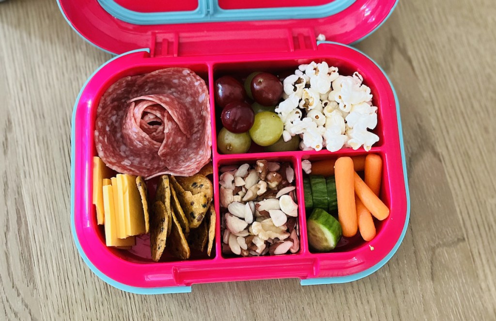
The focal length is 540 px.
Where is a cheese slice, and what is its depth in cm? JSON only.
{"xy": [98, 185], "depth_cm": 32.9}
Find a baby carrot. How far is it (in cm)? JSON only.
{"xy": [346, 196], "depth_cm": 33.8}
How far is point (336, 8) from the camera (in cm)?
35.6
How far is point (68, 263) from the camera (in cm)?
35.7
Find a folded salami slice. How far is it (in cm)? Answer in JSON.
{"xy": [155, 124], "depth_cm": 35.9}
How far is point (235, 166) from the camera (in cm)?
35.4
